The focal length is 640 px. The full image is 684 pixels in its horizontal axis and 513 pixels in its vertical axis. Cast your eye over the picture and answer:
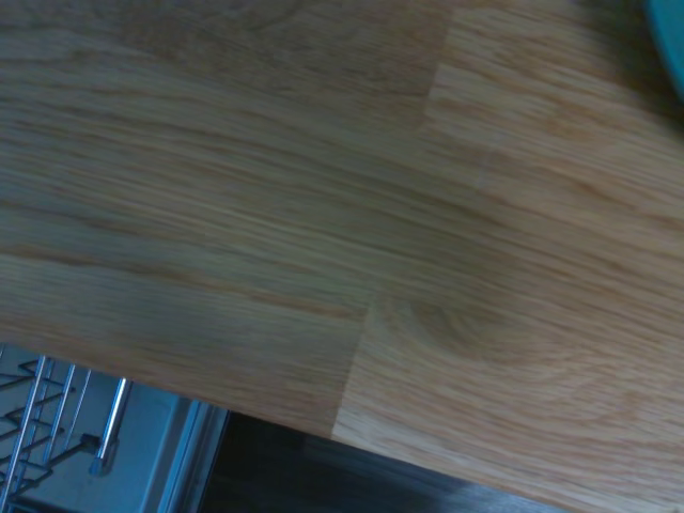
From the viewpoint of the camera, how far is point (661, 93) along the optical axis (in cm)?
20.3

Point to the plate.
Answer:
(673, 31)
